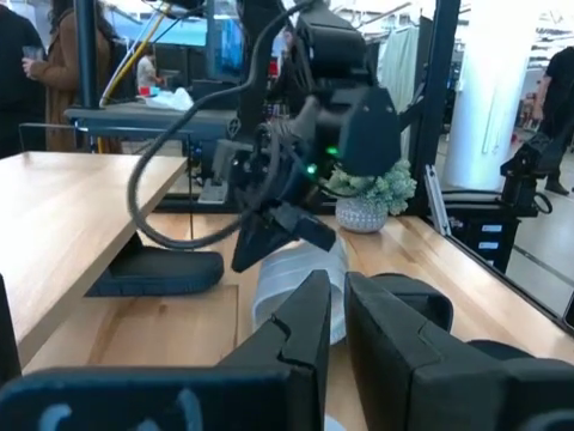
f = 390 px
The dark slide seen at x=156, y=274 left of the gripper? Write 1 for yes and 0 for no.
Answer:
1
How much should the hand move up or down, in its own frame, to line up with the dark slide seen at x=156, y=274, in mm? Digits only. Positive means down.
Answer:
145
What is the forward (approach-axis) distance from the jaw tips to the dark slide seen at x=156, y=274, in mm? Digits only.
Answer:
279
